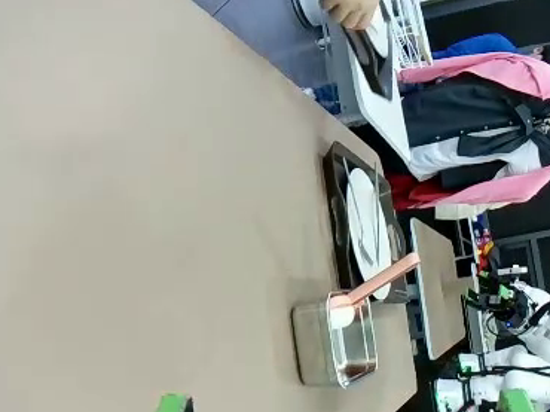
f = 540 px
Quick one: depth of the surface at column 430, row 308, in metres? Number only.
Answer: 2.186
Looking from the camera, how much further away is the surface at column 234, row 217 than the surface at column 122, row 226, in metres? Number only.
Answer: 0.170
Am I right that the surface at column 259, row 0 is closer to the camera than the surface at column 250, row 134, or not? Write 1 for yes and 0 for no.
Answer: 0
